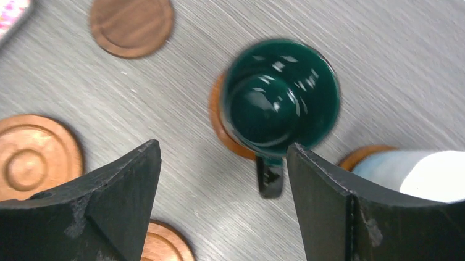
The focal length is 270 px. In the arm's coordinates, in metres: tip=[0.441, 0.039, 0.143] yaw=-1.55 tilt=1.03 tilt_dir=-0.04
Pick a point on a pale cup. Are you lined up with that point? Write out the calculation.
Pale cup: pixel (446, 174)
Spot straight below the gripper: (213, 153)
Gap right in the image ~ 0.166 m
Gap up in the image ~ -0.018 m
Image right, in the arm's axes = (cos(yaw), sin(yaw)) = (cos(-1.55), sin(-1.55)) = (0.021, -1.000)
Image up, in the arm's axes = (-sin(yaw), cos(yaw)) = (1.000, 0.021)
Move = gap right * image right + gap up * image up = 0.166 * (0.021, -1.000) + (-0.018) * (1.000, 0.021) = (-0.015, -0.166) m
Target = tip + move = (0.441, 0.039) + (-0.015, -0.166) = (0.426, -0.127) m
Length of the move = sqrt((-0.015)**2 + (-0.166)**2) = 0.167 m
Lined up (within 0.02 m)? 0.167 >= 0.02, so no
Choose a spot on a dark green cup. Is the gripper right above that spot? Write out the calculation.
Dark green cup: pixel (281, 97)
Spot straight below the gripper: (213, 153)
Gap right in the image ~ 0.059 m
Gap up in the image ~ 0.049 m
Image right, in the arm's axes = (cos(yaw), sin(yaw)) = (cos(-1.55), sin(-1.55)) = (0.021, -1.000)
Image up, in the arm's axes = (-sin(yaw), cos(yaw)) = (1.000, 0.021)
Move = gap right * image right + gap up * image up = 0.059 * (0.021, -1.000) + 0.049 * (1.000, 0.021) = (0.050, -0.058) m
Target = tip + move = (0.441, 0.039) + (0.050, -0.058) = (0.491, -0.019) m
Length of the move = sqrt(0.050**2 + (-0.058)**2) = 0.077 m
Lined up (within 0.02 m)? 0.077 >= 0.02, so no
